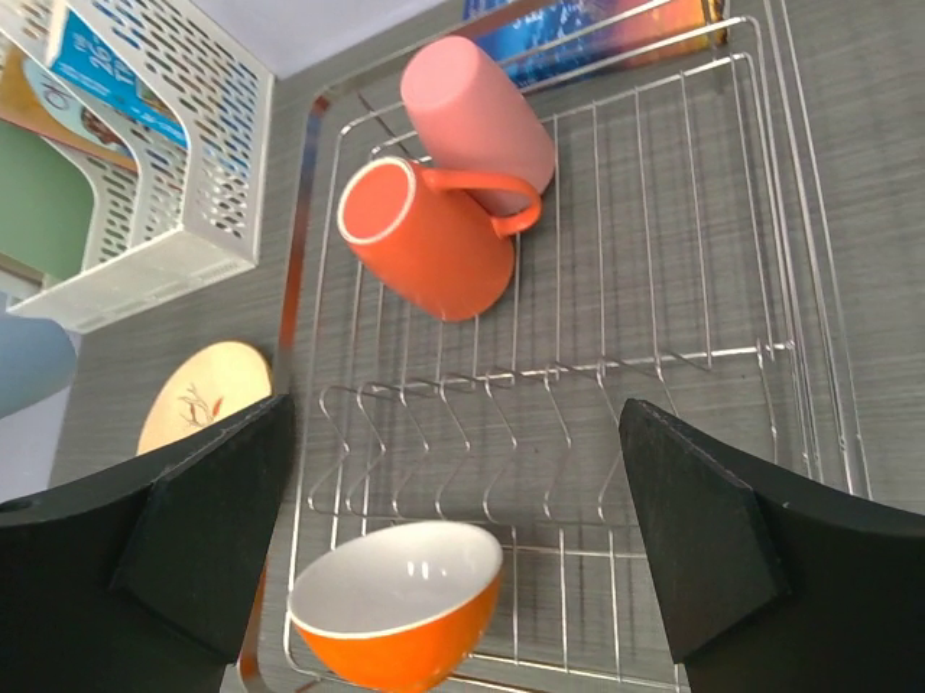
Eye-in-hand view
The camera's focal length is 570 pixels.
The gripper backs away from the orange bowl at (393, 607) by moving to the right.
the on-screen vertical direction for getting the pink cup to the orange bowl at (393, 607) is down
